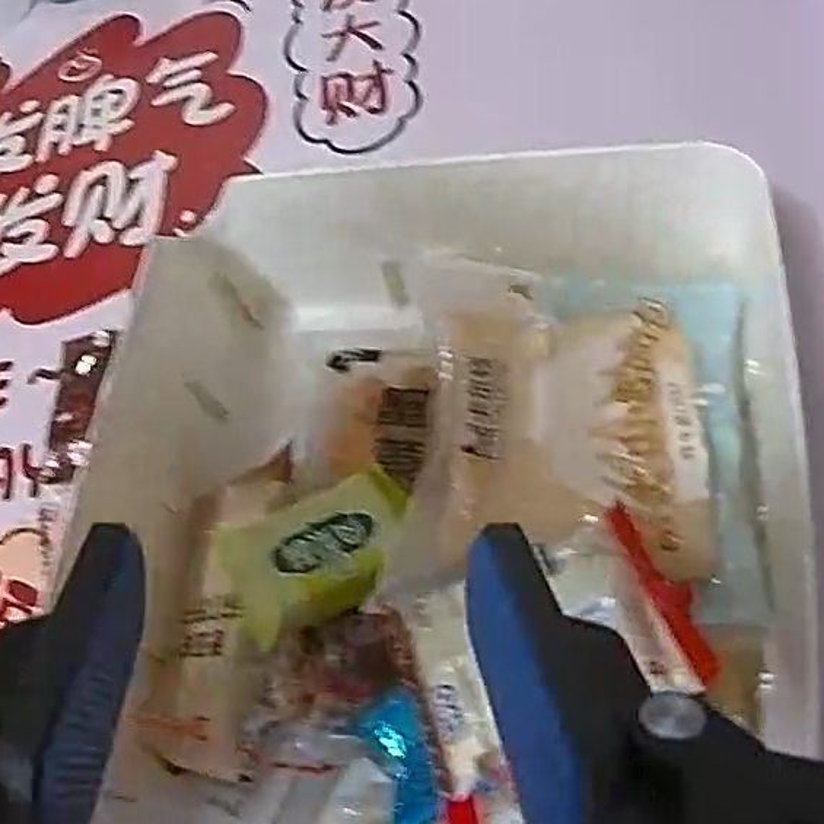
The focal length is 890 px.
Prompt: please estimate depth for the green packet at (304, 562)
In cm, please. Return JSON.
Response: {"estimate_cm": 28.5}

Prompt: Determine the length of the green packet at (304, 562). In cm, please. Return JSON.
Response: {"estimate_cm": 5.9}

